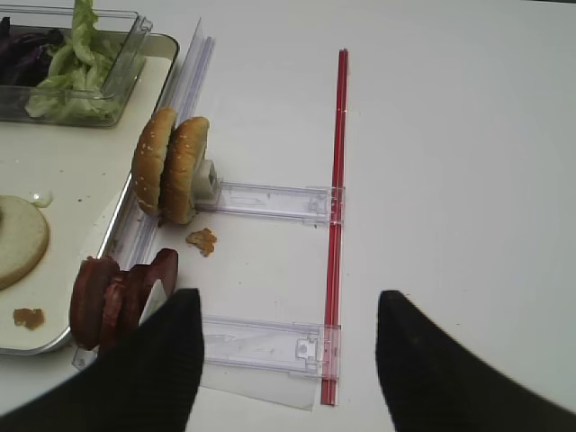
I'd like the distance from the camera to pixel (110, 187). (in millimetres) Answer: About 409 millimetres
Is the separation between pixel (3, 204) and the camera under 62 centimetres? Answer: Yes
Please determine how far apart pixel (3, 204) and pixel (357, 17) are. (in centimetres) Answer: About 45.4 centimetres
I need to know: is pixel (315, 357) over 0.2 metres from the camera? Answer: Yes
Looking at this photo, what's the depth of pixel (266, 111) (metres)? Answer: About 0.471 metres
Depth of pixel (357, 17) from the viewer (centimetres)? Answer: About 57.2 centimetres
